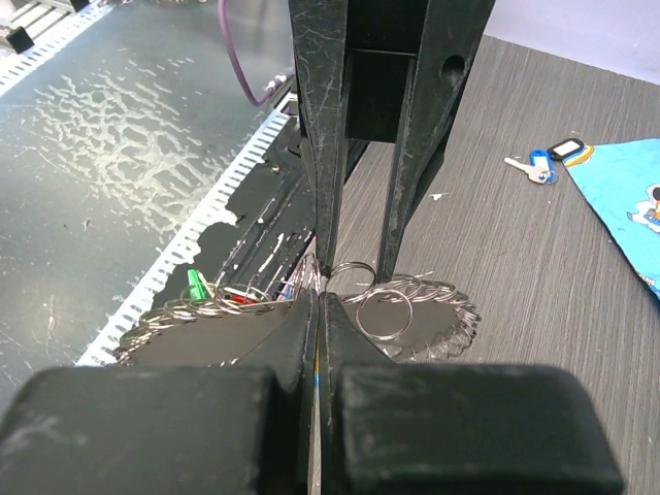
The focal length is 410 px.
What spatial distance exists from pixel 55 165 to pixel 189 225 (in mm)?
190

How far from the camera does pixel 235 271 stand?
409mm

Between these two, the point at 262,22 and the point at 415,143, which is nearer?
the point at 415,143

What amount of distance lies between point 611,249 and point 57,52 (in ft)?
2.48

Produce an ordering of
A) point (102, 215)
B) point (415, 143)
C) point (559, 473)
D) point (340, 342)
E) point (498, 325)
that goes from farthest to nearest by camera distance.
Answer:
point (102, 215) > point (498, 325) > point (415, 143) > point (340, 342) > point (559, 473)

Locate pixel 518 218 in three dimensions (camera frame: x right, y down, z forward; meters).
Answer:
(0.214, -0.038, 0.445)

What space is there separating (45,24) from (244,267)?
1.736 feet

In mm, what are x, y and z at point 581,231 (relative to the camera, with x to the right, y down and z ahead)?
(280, -22, 438)

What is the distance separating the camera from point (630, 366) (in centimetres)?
36.7

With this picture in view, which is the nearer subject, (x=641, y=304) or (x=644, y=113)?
(x=641, y=304)

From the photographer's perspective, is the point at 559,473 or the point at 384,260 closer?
the point at 559,473

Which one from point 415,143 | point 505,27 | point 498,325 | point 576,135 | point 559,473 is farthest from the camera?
point 505,27

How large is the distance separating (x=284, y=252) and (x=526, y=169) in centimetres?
30.2

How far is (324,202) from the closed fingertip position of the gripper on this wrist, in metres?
0.04

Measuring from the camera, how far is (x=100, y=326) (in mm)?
379

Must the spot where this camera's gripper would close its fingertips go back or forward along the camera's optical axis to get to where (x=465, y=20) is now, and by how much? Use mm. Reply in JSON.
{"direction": "back", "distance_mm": 21}

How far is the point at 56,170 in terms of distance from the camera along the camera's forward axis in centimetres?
46.8

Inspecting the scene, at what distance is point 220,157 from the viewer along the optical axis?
0.48 meters

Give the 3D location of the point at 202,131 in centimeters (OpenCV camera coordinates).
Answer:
(-15.1, -14.9, 49.9)

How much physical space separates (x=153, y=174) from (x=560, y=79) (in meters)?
0.56

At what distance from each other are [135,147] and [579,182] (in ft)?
1.73

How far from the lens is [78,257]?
16.28 inches

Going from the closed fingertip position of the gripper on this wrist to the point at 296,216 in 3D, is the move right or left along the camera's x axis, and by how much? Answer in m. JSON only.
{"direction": "left", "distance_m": 0.028}

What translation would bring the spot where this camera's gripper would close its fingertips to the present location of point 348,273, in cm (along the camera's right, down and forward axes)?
(2.6, 0.4, 26.3)

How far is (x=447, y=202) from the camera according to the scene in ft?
1.49

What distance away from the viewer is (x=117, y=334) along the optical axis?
37.6 centimetres

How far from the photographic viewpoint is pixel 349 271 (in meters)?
0.41
